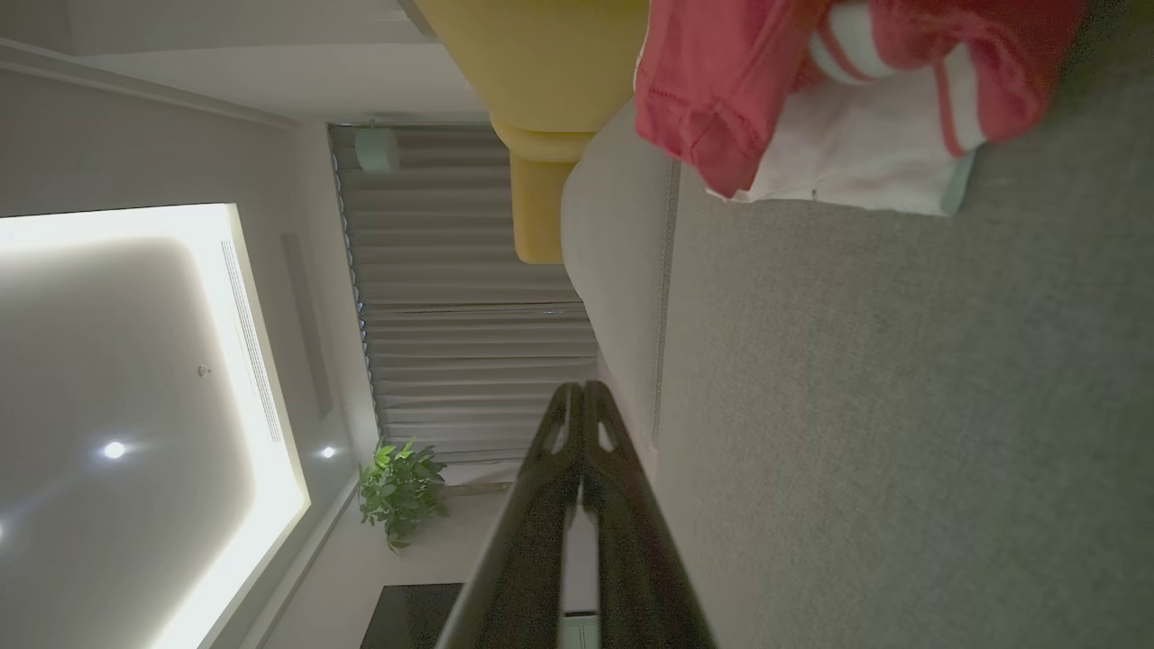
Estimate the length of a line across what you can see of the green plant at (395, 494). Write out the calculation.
Real size ~ 73.8 cm
Opposite edges: (362, 521), (437, 462)
Apparent size = sqrt((437 - 362)**2 + (521 - 462)**2) = 95 px
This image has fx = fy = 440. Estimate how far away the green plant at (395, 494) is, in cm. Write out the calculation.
Distance = focal length * real size / apparent size = 440 * 73.8 / 95 = 341.8 cm
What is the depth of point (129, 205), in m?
1.947
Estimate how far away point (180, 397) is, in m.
2.429
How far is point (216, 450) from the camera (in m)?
2.687
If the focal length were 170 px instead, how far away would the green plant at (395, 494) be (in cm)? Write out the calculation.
Distance = focal length * real size / apparent size = 170 * 73.8 / 95 = 132.1 cm
